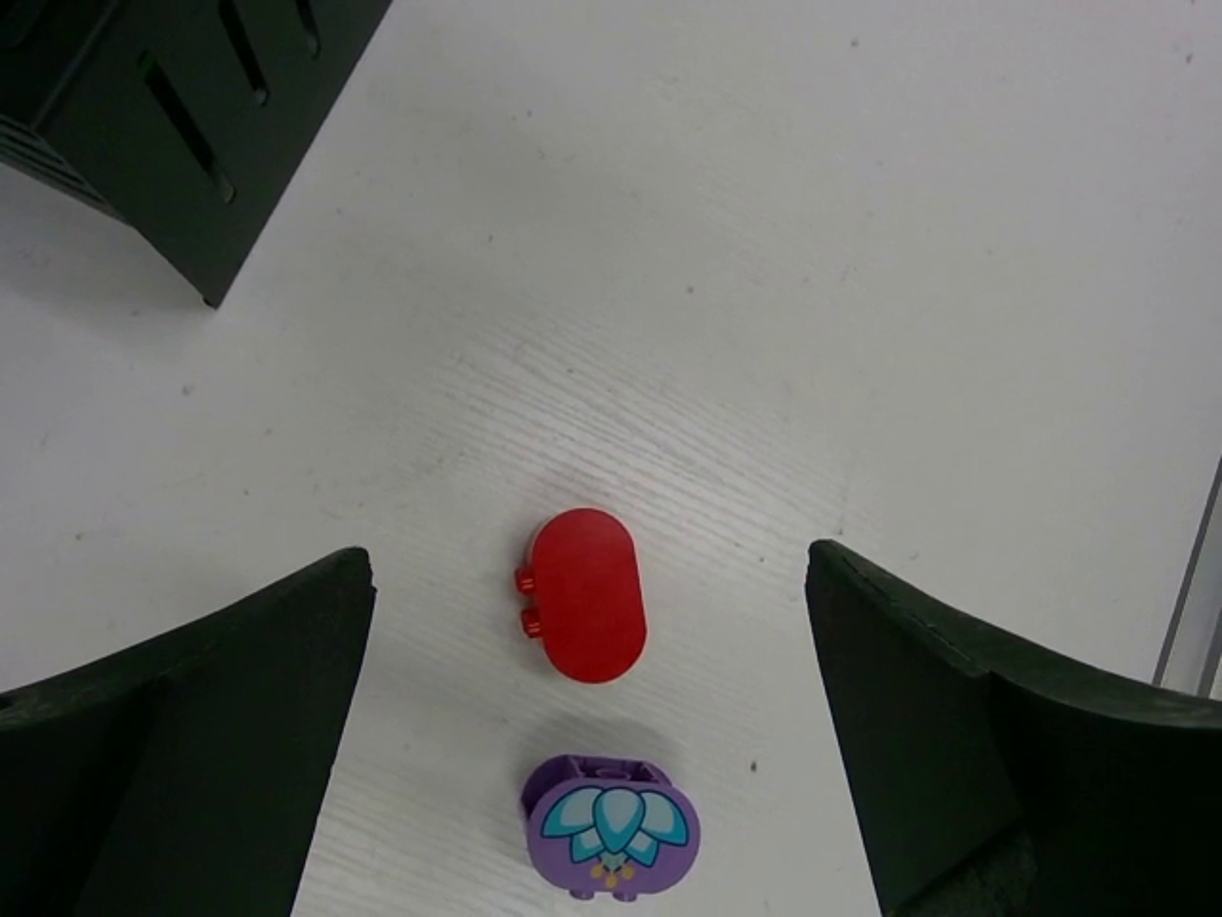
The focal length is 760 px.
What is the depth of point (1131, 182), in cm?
38.7
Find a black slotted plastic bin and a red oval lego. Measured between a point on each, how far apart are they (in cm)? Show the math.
Black slotted plastic bin: pixel (176, 113), depth ~ 20.5 cm
Red oval lego: pixel (579, 574), depth ~ 27.4 cm
Offset in the image plane ~ 17.3 cm
Depth offset = 27.4 - 20.5 = 6.9 cm
Total distance = sqrt(offset in the image plane**2 + depth offset**2) = sqrt(17.3**2 + 6.9**2) = 18.6 cm
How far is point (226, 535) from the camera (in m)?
0.279
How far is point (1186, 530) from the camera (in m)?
0.372
